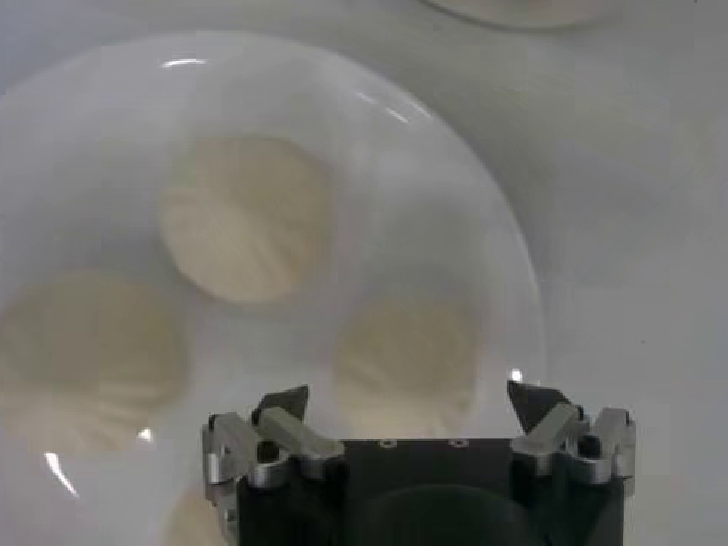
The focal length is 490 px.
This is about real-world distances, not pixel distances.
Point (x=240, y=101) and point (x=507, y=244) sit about 15.6 cm from each other.
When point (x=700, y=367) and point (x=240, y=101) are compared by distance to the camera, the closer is point (x=240, y=101).
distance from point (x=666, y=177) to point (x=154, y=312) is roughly 31.8 cm
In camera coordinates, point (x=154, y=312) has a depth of 24.9 cm.
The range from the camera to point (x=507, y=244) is 26.4 cm.
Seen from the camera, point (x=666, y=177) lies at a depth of 30.8 cm.
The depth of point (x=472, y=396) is 27.5 cm.
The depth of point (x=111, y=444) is 24.7 cm.
